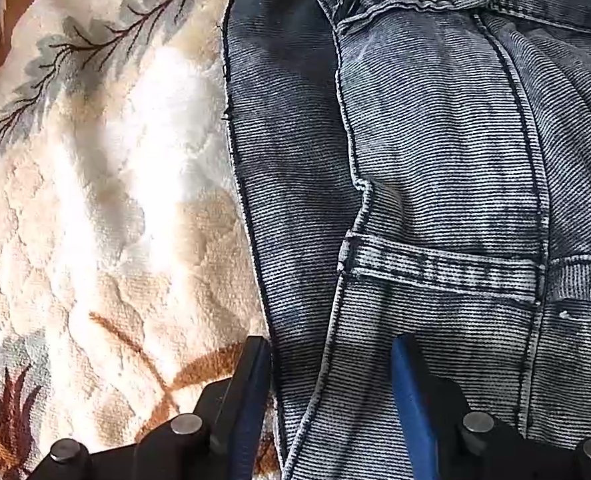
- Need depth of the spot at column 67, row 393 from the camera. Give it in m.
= 0.141
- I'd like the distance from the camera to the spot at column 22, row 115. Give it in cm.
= 19.0
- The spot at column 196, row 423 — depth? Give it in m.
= 0.078
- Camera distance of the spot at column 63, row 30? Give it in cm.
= 18.5
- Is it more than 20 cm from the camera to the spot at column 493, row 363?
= No
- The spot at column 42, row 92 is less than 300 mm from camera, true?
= Yes
